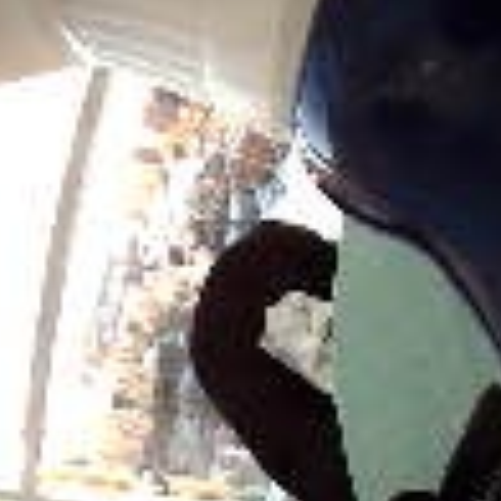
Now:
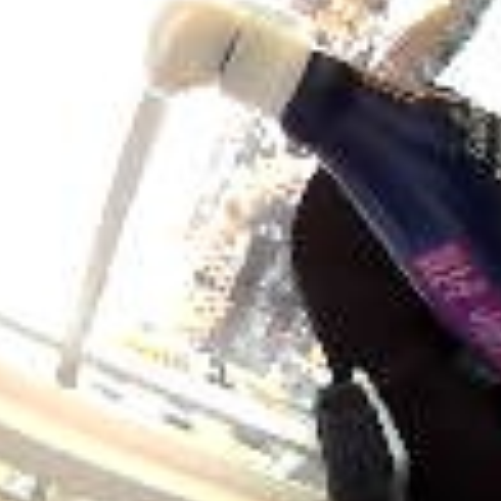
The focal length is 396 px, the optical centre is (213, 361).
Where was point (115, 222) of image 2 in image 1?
[40, 373]
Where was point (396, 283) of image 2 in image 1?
[276, 367]
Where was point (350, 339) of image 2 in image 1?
[250, 421]
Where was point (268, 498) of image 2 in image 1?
out of view
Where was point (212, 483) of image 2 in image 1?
out of view
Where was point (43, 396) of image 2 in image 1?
out of view
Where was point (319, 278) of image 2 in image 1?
[216, 384]
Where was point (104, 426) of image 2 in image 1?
out of view
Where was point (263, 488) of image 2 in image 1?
out of view
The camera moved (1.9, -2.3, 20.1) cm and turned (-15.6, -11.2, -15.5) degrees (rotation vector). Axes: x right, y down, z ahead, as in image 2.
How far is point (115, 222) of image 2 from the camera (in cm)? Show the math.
Match in image 1: (40, 373)
Lens distortion: too large to triangulate
Depth ≈ 121.6 cm
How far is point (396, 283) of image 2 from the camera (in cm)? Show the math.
Match in image 1: (276, 367)
Lens distortion: too large to triangulate
Depth ≈ 52.2 cm
